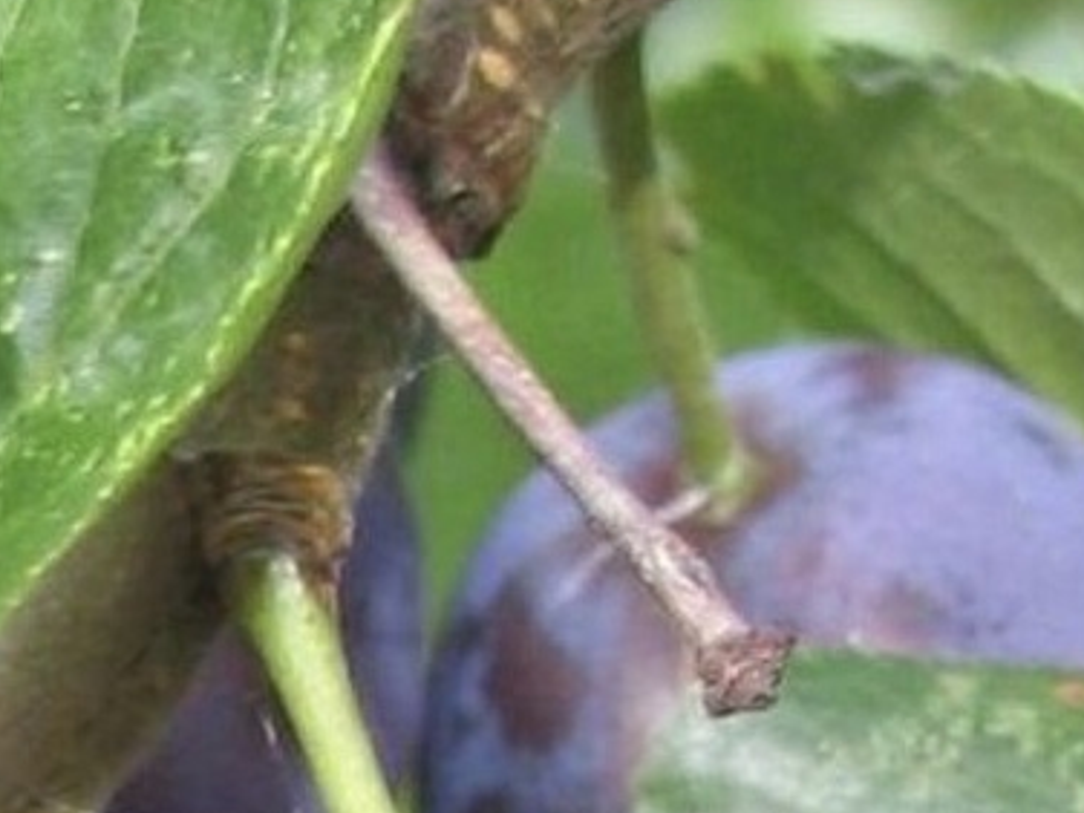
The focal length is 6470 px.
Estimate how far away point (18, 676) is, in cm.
25.0
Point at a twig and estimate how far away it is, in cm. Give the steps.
Location: (569, 456)
Edges: (361, 174), (765, 704)
Size in the image = √((765 - 361)² + (704 - 174)²) = 666 px
Physical size ≈ 2.4 cm
Distance from the camera = focal length × physical size / size in the image = 6470 × 2.4 / 666 = 23.3 cm
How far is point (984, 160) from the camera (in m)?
0.308
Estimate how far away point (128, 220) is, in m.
0.231
